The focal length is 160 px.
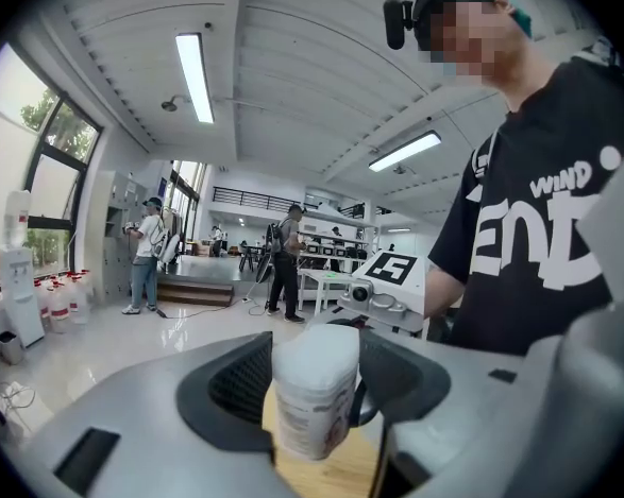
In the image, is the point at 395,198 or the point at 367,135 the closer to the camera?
the point at 367,135

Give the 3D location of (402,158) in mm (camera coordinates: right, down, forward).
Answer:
(1260, -1274, 1907)

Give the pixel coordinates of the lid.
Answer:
(315, 349)

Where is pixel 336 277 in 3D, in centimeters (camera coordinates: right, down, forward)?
(35.9, 42.1, 230.6)

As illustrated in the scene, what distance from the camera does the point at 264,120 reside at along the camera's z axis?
1.960m

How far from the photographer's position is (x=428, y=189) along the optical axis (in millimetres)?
3140

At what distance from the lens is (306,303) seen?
10.474 feet

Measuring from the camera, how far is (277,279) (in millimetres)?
2416

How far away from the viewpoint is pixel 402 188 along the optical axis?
3567mm

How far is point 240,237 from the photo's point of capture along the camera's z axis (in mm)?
5560

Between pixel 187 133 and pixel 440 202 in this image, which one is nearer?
pixel 187 133

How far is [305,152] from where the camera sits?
2764 millimetres

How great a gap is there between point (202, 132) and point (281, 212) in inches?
137.57

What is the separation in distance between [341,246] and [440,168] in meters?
2.538

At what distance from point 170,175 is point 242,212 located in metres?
2.438

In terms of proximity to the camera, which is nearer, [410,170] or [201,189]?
[410,170]

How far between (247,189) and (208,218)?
1.771m

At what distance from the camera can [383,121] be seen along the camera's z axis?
170.4 centimetres
